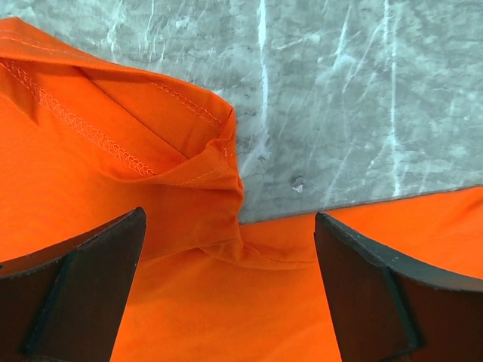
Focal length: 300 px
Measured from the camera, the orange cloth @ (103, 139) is 168mm away.
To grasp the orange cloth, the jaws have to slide left.
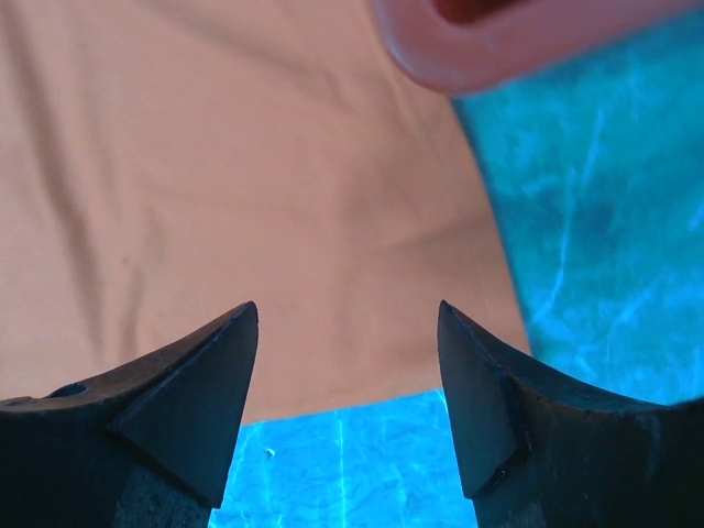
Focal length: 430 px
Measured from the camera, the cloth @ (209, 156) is 208mm away.
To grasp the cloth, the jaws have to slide left.
